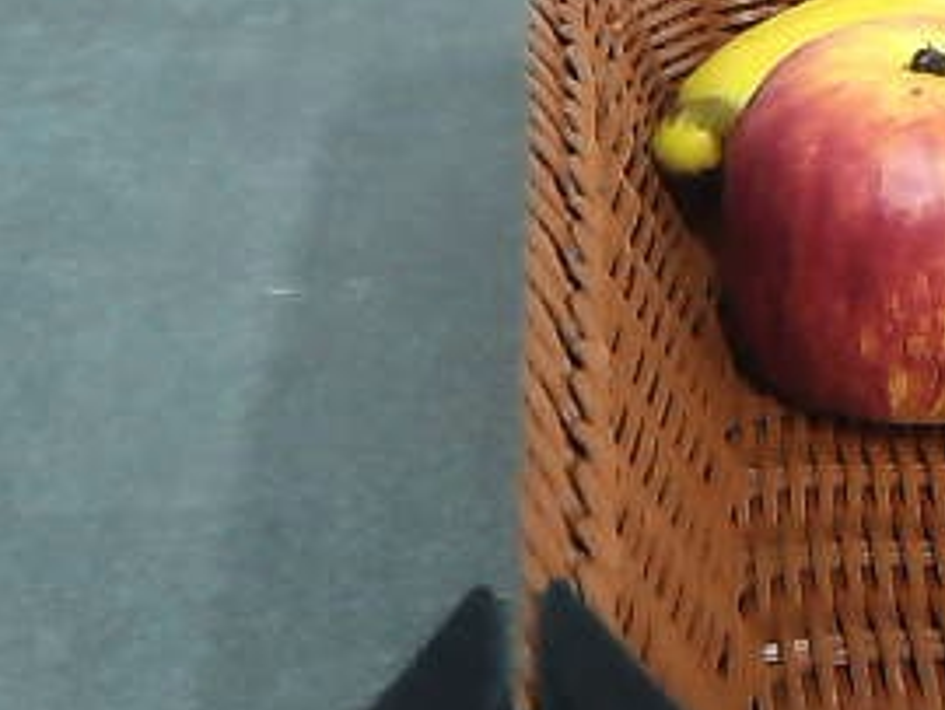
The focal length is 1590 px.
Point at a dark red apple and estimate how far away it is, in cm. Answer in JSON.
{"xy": [911, 169], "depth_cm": 26.9}
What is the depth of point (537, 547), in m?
0.21
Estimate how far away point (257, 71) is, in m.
0.47
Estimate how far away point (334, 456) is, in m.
0.32
